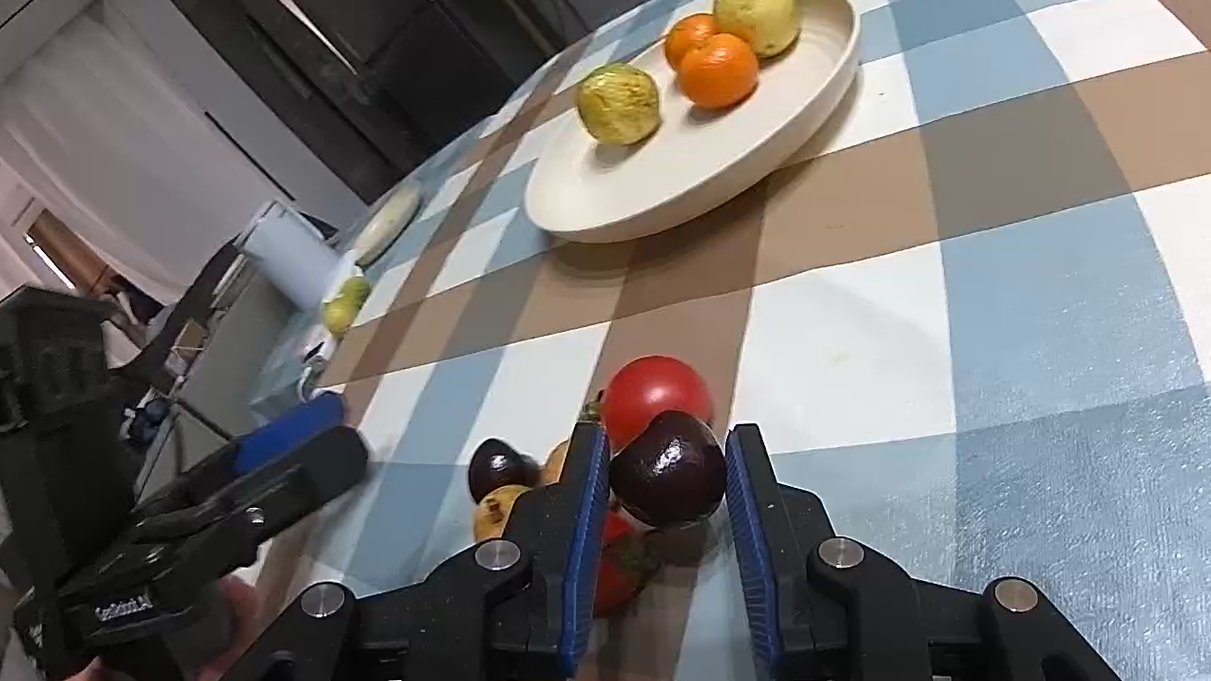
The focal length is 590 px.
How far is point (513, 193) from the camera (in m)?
0.41
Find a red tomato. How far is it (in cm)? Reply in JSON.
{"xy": [644, 389], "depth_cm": 15.9}
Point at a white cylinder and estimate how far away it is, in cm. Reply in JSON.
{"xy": [280, 239], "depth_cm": 98.9}
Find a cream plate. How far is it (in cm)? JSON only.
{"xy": [591, 191], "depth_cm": 31.8}
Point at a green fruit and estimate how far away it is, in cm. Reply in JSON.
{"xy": [618, 97], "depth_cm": 29.4}
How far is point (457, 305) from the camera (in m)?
0.34
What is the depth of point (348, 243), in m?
1.19
